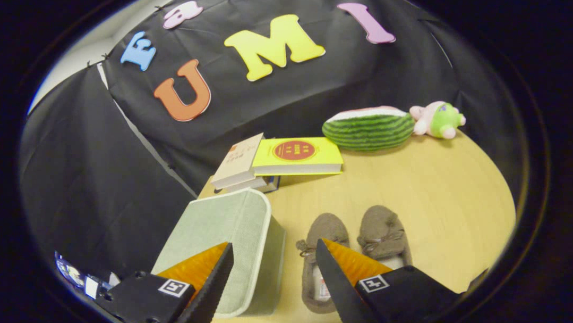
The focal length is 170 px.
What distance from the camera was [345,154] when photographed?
0.601 meters

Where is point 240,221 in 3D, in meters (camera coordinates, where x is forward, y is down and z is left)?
(0.272, 0.116, 0.077)

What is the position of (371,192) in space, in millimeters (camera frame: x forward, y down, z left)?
(403, 86, -221)

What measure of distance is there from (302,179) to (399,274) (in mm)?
512

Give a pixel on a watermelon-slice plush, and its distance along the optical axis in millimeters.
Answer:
(367, 128), 467 millimeters

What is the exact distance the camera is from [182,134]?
842mm

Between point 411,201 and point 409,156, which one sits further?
point 409,156

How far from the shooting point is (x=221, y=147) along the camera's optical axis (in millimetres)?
866

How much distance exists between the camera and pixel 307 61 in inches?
24.59

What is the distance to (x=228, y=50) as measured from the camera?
0.609 metres

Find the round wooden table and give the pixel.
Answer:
[431, 191]

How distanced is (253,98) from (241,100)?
0.057m

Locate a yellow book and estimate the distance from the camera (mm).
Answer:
(298, 155), 546 mm

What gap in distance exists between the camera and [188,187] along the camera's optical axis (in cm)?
104.0

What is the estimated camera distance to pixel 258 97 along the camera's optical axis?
2.382ft

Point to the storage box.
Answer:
[229, 235]

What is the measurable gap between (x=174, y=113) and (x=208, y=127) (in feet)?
0.781

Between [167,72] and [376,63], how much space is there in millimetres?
1029

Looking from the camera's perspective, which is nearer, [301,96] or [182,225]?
[182,225]

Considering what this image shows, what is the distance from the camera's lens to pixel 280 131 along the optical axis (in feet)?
2.619

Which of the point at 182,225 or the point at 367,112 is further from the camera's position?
the point at 367,112
